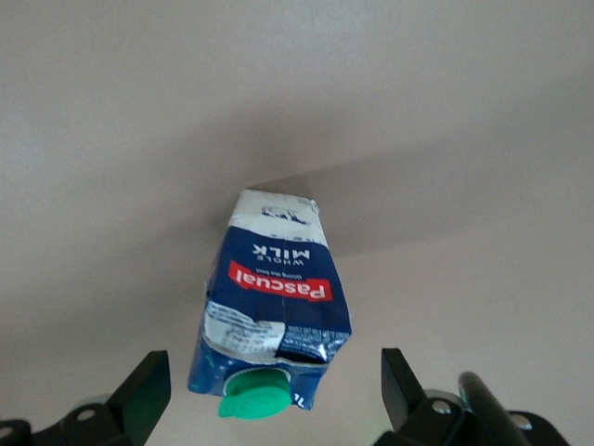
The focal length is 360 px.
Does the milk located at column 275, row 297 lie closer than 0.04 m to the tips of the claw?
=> Yes.
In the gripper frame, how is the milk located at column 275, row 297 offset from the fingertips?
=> Left by 0.001 m, then up by 0.020 m, then forward by 0.022 m.
